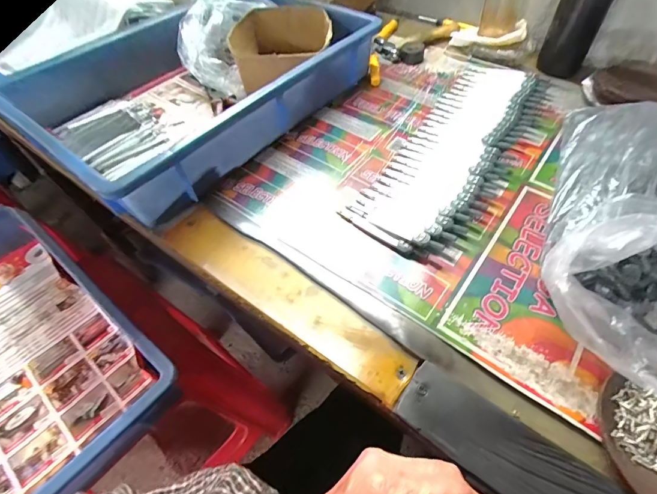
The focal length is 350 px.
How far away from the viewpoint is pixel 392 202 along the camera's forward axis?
1.269 feet

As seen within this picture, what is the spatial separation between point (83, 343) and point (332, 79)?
496 millimetres

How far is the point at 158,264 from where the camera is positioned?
115.5 cm

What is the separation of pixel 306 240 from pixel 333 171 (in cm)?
11.0

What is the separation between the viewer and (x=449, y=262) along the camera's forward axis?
347mm

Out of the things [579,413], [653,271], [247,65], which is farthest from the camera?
[247,65]

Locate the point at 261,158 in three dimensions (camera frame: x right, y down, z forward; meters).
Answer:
(-0.082, -0.112, 0.453)

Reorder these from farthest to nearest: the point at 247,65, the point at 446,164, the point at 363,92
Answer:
1. the point at 363,92
2. the point at 247,65
3. the point at 446,164

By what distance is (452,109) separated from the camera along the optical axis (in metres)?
0.485

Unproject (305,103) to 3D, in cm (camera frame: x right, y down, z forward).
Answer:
(-2.9, -18.8, 46.6)

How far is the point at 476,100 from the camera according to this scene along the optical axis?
1.596 ft

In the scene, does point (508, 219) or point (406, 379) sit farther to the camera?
point (508, 219)

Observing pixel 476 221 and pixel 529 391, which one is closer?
pixel 529 391

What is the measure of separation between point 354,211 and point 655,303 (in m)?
0.291

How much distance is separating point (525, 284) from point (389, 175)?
19.0 centimetres

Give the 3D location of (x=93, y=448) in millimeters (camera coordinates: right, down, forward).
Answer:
(-221, 191, 352)

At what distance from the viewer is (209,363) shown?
682mm

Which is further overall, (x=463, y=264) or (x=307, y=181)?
(x=307, y=181)

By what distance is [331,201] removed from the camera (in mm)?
404

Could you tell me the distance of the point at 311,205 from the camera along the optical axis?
0.402 meters

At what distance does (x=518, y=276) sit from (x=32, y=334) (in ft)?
2.071

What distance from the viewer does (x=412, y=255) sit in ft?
1.156

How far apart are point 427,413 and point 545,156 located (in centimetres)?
34.9
